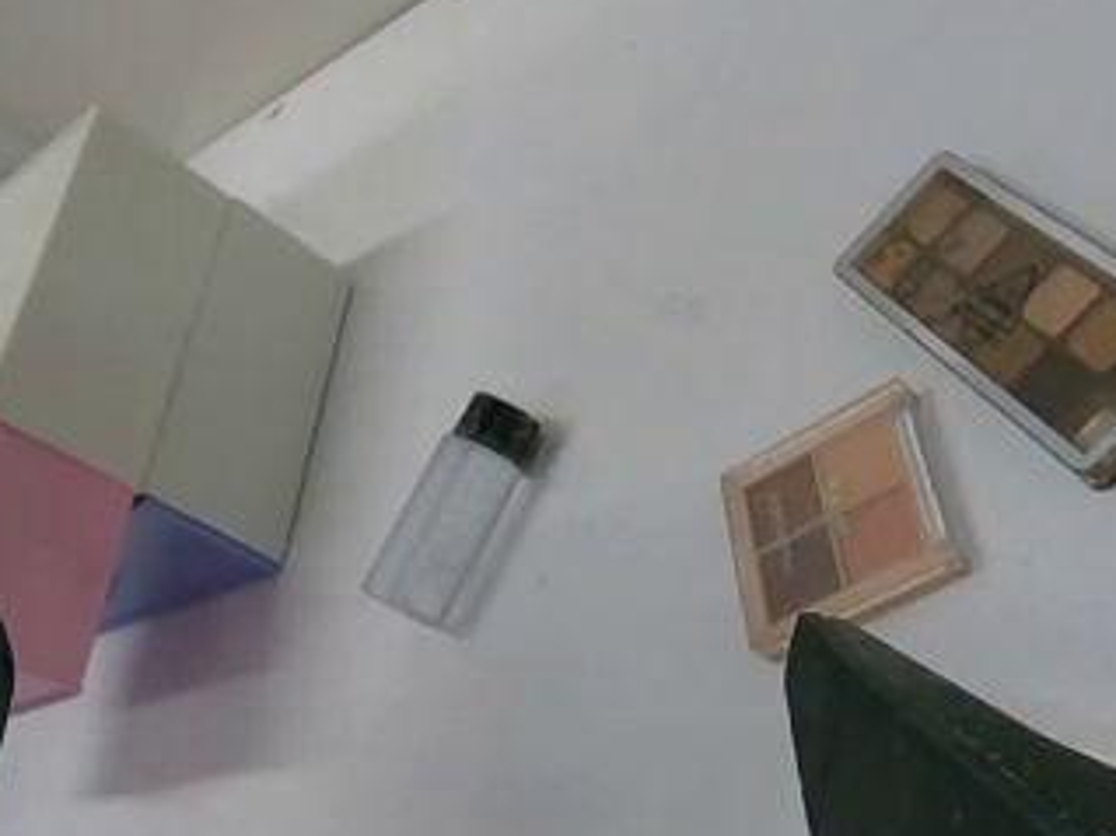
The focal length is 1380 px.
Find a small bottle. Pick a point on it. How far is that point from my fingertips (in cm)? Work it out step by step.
Where the fingertips would meet: pixel (389, 649), depth ~ 14.9 cm
Small bottle: pixel (425, 571), depth ~ 52.1 cm
Ahead = object depth - fingertip depth = 52.1 - 14.9 = 37.2 cm
Right of the fingertips ~ -0.1 cm
Down from the fingertips ~ 1.8 cm
Total distance = sqrt(ahead**2 + right**2 + down**2) = sqrt(37.2**2 + (-0.1)**2 + 1.8**2) = 37.2 cm
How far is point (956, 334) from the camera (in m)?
0.410
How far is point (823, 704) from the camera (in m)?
0.135
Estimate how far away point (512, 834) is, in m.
0.461
